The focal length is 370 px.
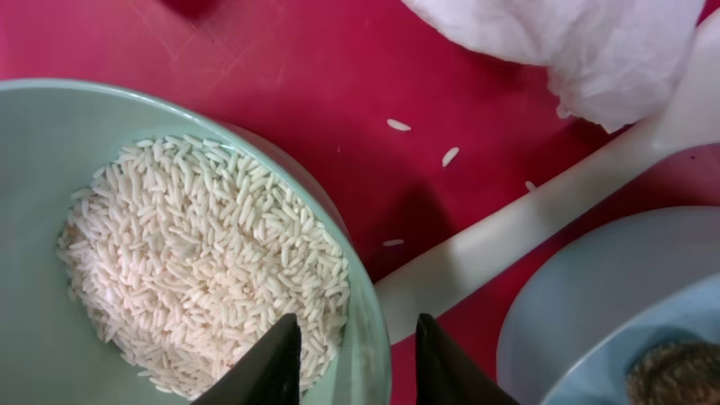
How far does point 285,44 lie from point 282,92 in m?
0.01

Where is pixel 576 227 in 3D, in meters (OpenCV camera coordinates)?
(0.064, 0.007, 0.107)

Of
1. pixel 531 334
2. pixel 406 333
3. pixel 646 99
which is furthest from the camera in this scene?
pixel 406 333

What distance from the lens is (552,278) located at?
0.10m

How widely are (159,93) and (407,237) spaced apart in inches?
3.40

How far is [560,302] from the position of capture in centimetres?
9.1

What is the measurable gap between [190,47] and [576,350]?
0.12 metres

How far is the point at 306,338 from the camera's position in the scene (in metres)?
0.11

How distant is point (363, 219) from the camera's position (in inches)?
4.53

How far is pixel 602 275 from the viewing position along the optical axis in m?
0.09

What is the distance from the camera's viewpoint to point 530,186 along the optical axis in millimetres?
108

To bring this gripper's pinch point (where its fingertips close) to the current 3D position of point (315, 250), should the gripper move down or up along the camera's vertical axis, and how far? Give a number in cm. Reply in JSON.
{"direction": "up", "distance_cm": 2.0}

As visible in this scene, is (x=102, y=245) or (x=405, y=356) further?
(x=405, y=356)

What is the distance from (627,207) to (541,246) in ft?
0.09

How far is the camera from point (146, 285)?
11.2 cm

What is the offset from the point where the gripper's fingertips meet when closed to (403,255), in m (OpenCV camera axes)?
(0.015, -0.017, 0.023)

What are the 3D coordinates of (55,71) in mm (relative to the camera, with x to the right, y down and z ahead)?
(-90, -39, 106)

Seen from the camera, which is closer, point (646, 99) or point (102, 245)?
point (646, 99)

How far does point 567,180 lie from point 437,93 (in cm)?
4.3

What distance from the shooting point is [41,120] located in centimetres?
8.0

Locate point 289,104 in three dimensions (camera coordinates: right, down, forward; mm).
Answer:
(-20, -29, 105)

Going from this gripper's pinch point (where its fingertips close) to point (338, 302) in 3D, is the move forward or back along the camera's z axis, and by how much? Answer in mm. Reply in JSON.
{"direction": "forward", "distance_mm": 18}

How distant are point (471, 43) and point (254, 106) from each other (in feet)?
0.20

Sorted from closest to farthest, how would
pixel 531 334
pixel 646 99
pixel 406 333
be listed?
1. pixel 646 99
2. pixel 531 334
3. pixel 406 333

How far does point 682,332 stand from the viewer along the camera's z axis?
11.7 centimetres

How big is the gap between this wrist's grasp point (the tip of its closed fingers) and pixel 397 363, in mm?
46

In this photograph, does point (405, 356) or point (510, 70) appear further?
point (405, 356)
